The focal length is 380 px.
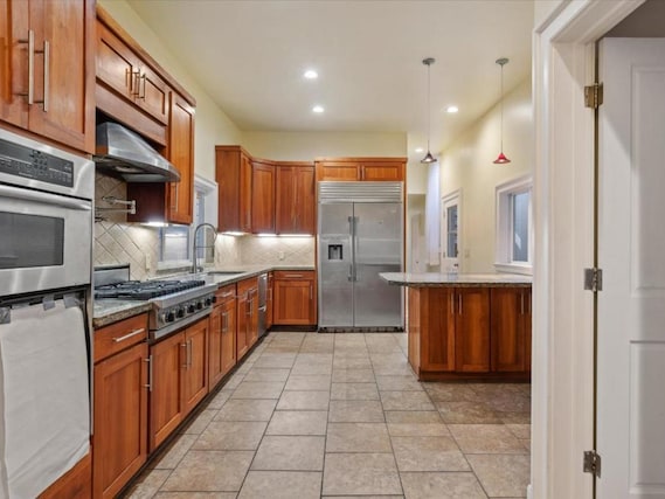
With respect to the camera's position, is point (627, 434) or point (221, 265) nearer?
point (627, 434)

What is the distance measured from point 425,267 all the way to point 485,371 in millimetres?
5822

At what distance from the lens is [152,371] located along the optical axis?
79.1 inches

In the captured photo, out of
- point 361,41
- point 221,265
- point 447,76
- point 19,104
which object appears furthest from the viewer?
point 221,265

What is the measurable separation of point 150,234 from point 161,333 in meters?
1.46

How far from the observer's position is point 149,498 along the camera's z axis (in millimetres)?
1861

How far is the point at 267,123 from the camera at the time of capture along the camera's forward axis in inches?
220

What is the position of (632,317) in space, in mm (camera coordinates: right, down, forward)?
(1191, 268, 1450)

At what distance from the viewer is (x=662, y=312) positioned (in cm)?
144

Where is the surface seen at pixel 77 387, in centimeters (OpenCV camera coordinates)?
(-93, 50, 142)

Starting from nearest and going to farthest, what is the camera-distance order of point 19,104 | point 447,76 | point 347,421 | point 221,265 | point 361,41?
point 19,104 → point 347,421 → point 361,41 → point 447,76 → point 221,265

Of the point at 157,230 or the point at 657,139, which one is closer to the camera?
the point at 657,139

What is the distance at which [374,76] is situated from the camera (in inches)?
159

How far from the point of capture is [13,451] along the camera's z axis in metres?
1.14

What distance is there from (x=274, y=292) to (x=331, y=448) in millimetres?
3320

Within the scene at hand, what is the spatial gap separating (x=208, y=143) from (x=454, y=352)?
12.1 ft

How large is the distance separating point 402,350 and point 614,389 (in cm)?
307

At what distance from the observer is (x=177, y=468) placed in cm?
210

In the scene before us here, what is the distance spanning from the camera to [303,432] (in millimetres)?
2472

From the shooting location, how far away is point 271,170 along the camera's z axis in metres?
5.61

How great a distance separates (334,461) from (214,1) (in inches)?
129

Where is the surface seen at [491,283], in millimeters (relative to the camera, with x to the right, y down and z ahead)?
(1370, 291, 3194)

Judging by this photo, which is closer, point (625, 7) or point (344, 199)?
point (625, 7)
